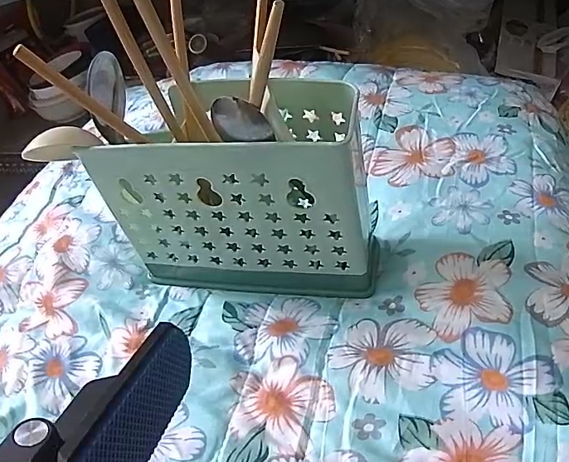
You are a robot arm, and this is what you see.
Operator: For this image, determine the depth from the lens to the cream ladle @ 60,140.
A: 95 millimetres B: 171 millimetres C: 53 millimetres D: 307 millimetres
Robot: D: 307 millimetres
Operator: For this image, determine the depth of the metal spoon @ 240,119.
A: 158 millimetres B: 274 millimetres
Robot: B: 274 millimetres
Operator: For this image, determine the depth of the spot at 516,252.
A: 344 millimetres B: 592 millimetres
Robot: A: 344 millimetres
